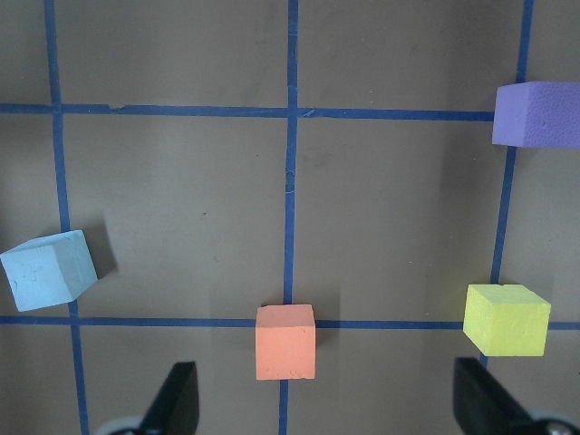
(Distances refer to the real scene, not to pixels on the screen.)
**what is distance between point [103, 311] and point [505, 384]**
48.7 centimeters

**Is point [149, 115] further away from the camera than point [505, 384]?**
no

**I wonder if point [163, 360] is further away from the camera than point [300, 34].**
yes

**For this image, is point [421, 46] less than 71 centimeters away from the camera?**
yes

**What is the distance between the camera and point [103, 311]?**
48.5 centimeters

